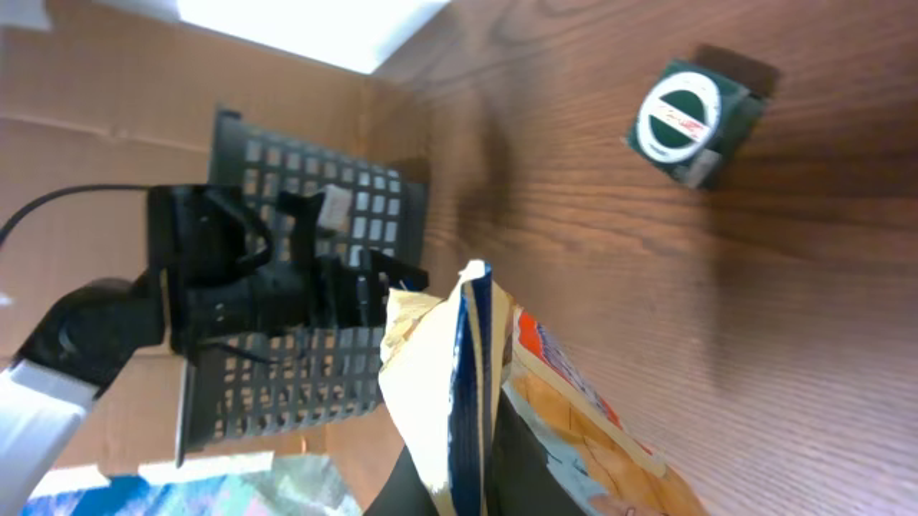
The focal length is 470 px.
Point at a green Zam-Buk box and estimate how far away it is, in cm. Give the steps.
Location: (699, 113)
Opposite edges: (650, 93), (735, 149)
Apparent span = √((735 - 650)² + (149 - 93)²) = 102 px
Real span ≈ 6.5 cm
Distance from the camera = focal length × real span / apparent span = 470 × 6.5 / 102 = 30.0 cm
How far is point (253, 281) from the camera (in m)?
0.380
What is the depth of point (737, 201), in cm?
27.6
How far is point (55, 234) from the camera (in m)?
0.763
